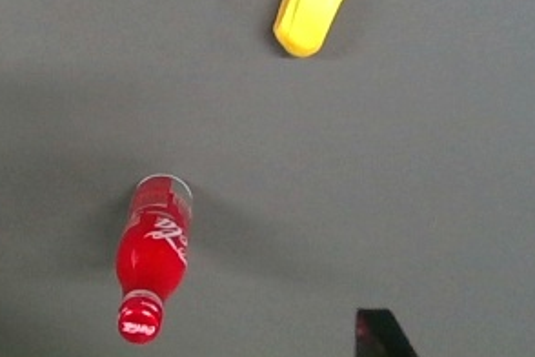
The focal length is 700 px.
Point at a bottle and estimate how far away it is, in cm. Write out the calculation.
Pixel: (150, 261)
Opposite edges: (117, 256), (186, 262)
Size in the image = sqrt((186 - 117)**2 + (262 - 256)**2) = 69 px
Actual size ~ 5.1 cm
Depth = focal length * actual size / size in the image = 700 * 5.1 / 69 = 51.7 cm
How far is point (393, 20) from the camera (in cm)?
56.9
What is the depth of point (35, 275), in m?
0.641
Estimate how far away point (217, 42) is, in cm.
57.9
